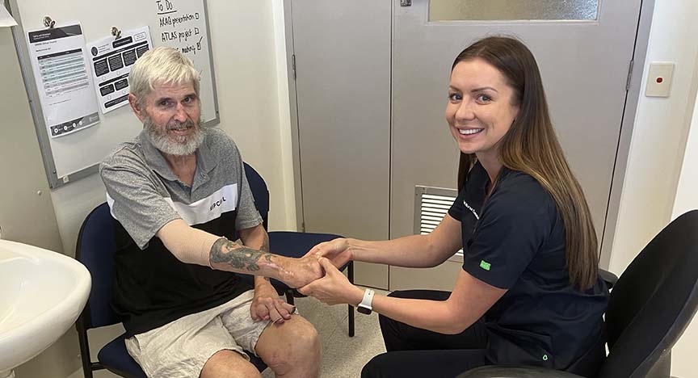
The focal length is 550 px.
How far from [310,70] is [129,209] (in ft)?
4.24

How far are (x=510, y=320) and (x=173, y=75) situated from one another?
1.11 metres

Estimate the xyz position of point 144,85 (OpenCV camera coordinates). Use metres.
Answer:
(-0.58, -0.29, 1.54)

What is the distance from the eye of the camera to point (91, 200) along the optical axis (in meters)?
1.79

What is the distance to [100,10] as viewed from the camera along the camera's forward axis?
170cm

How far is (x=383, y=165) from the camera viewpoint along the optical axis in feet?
8.43

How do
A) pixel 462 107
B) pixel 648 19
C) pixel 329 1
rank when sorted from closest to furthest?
1. pixel 462 107
2. pixel 648 19
3. pixel 329 1

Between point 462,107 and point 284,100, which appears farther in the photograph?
point 284,100

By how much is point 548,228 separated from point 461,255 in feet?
4.72

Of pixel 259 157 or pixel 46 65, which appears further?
pixel 259 157

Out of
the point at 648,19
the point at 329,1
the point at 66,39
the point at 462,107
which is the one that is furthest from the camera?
the point at 329,1

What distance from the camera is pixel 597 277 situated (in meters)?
1.36

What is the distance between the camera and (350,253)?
5.81 ft

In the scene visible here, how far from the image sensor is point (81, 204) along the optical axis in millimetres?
1754

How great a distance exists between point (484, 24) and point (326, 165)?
99cm

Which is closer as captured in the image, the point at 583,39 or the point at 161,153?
the point at 161,153

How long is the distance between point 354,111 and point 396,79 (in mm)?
255

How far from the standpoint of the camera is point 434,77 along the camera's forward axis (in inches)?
91.5

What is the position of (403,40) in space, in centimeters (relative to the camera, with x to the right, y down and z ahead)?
(23, -63, 233)

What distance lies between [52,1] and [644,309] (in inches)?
67.7

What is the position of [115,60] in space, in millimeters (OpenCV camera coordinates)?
(-752, -411, 1752)

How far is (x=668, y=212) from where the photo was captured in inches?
84.0

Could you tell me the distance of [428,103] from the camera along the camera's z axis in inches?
93.4
